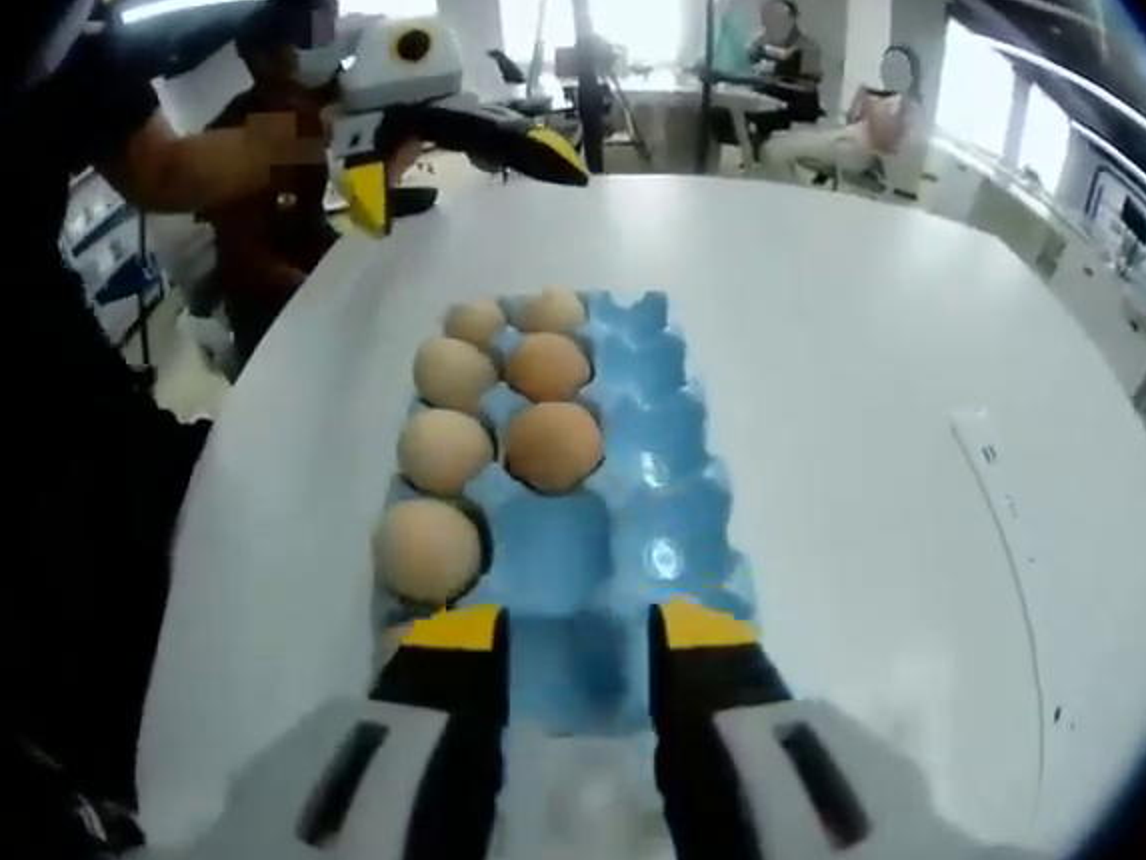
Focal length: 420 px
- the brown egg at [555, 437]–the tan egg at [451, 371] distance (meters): 0.068
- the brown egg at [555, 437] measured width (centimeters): 3.9
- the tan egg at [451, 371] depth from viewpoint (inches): 7.7
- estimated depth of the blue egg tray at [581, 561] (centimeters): 15.4
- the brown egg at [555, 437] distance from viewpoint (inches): 6.4
